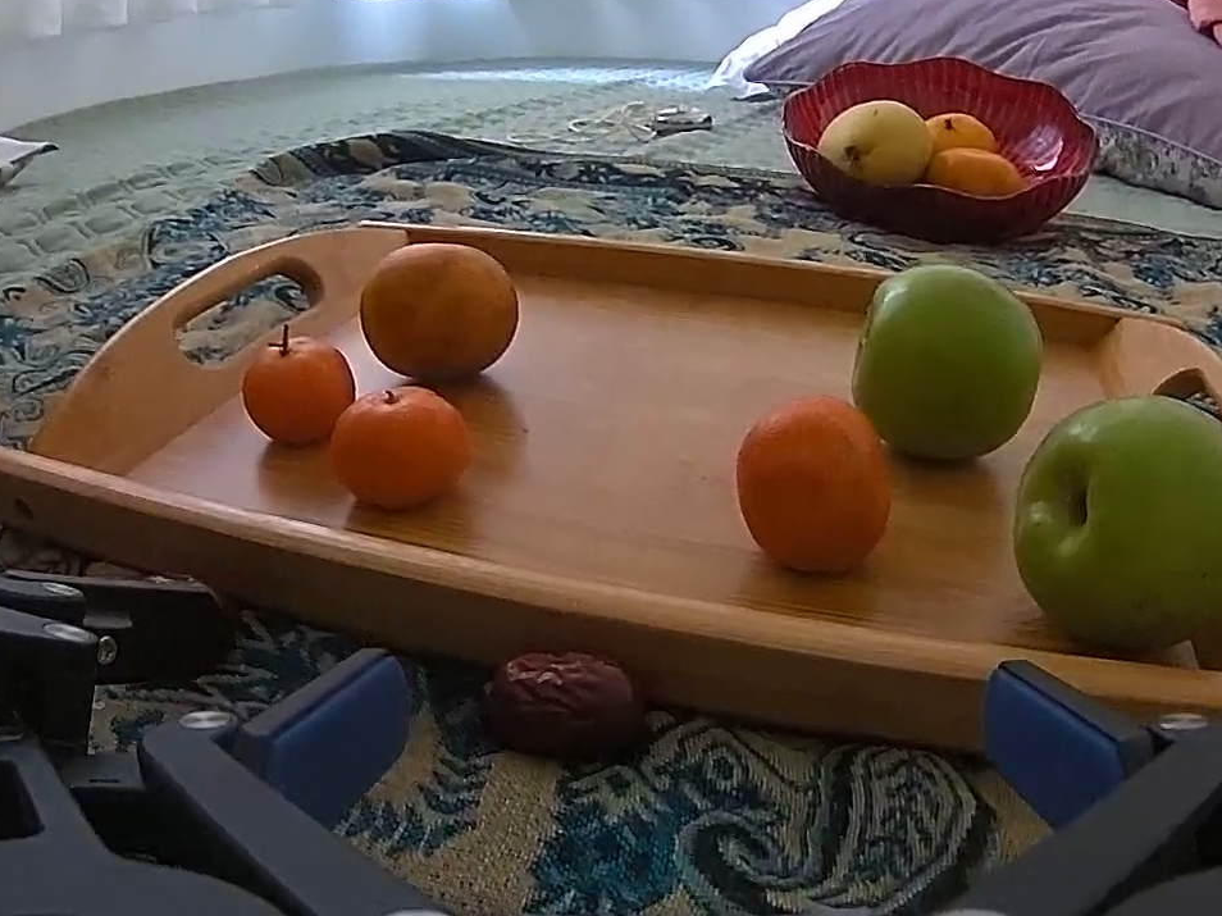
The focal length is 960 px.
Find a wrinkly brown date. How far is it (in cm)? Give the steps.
Pixel: (566, 701)
Edge pixels: (563, 652), (563, 761)
Span in the image = 761 - 652 = 109 px
Real span ≈ 2.1 cm
Distance from the camera = focal length × real span / span in the image = 960 × 2.1 / 109 = 18.5 cm
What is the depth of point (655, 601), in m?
0.183
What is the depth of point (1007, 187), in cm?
58.5
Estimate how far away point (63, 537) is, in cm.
21.8
